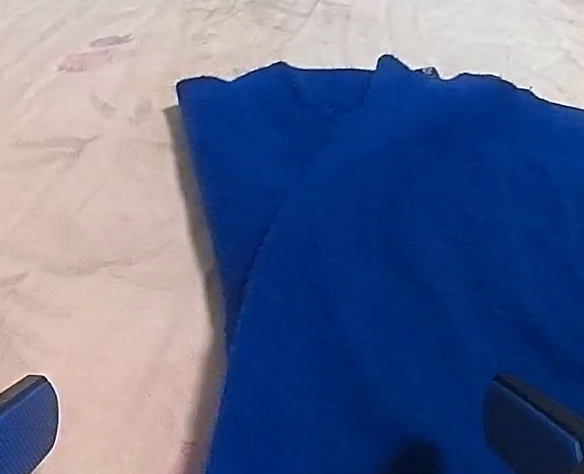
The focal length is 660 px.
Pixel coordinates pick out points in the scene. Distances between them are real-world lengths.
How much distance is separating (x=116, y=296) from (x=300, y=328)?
0.067 meters

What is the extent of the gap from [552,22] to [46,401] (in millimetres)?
476

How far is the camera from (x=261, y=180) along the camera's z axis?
25.4 centimetres

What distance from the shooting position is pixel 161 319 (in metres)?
0.217

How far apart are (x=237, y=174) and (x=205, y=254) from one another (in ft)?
0.113

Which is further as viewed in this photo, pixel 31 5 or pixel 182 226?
pixel 31 5

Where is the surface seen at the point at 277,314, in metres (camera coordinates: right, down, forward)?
(-0.004, 0.023, 0.200)

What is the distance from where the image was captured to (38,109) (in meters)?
0.305

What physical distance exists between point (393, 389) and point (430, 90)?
176mm

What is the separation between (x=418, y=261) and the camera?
0.231 meters

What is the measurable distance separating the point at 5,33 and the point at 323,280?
279 mm

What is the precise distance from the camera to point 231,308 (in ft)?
0.700

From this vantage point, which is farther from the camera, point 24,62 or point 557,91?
point 557,91

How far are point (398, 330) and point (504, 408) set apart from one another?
0.082 meters

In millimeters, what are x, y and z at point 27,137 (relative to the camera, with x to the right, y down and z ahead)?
(-122, -45, 286)

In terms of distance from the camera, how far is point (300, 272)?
0.213 meters

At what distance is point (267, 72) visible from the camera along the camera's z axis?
0.329 meters

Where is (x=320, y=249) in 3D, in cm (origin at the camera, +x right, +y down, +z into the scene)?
(0.9, 0.4, 22.3)

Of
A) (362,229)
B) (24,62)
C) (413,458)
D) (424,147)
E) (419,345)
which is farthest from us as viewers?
(24,62)

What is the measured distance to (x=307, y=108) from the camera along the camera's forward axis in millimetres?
306

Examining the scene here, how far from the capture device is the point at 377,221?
0.241m

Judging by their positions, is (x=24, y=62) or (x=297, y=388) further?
(x=24, y=62)

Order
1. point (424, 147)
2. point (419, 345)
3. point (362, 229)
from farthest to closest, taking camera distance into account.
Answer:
point (424, 147), point (362, 229), point (419, 345)
